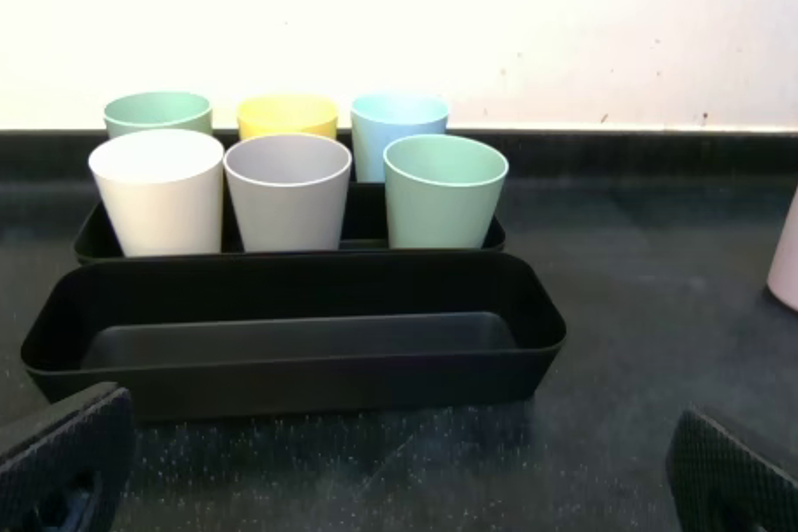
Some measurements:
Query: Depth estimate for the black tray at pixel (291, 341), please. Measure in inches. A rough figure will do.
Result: Looks like 13 inches.
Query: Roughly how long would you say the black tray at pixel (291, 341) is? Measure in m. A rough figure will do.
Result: About 0.26 metres, I think.
